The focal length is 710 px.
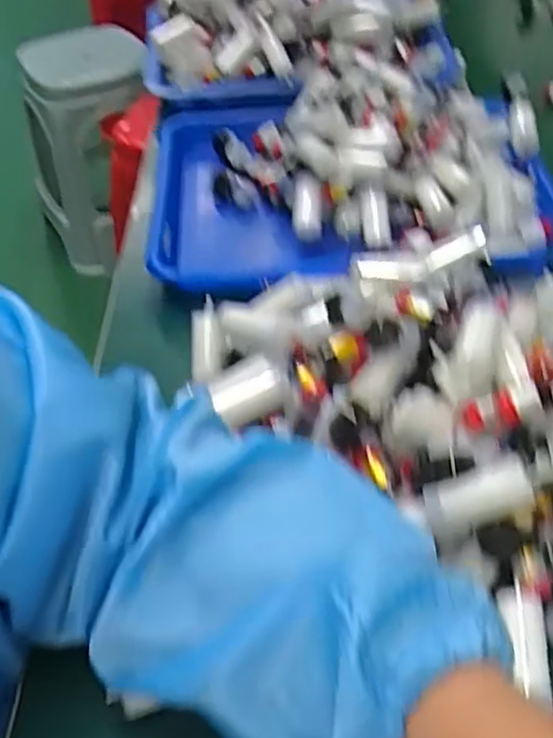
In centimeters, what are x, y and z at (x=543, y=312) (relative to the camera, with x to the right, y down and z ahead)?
(16.2, -3.4, 42.4)

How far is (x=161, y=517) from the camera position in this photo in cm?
27.8

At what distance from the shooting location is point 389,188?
0.572 meters

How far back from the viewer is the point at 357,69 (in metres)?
0.708

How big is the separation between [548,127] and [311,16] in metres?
0.282

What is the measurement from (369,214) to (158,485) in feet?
1.118

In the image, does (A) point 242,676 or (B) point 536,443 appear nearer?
(A) point 242,676

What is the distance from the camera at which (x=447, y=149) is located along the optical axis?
559 mm

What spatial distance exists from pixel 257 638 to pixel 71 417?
10.6cm

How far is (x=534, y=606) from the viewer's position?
1.059 ft

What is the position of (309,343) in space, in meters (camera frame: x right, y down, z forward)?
(0.019, -0.015, 0.408)

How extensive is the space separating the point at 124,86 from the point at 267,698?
1583 mm

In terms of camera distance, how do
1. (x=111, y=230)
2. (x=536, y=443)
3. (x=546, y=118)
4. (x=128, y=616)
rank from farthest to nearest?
(x=111, y=230), (x=546, y=118), (x=536, y=443), (x=128, y=616)

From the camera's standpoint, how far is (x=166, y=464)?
282 mm

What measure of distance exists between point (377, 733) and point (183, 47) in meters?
0.744

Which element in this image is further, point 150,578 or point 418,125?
point 418,125

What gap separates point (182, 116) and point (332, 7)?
0.725 feet

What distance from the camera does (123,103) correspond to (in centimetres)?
163.6

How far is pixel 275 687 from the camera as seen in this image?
0.246 metres

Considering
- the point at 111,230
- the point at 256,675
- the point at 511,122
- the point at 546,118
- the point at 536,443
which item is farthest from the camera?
the point at 111,230

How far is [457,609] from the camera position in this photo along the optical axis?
0.238 m

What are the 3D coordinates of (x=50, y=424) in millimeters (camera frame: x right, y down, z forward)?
(-82, 20, 261)

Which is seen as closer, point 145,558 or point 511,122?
point 145,558
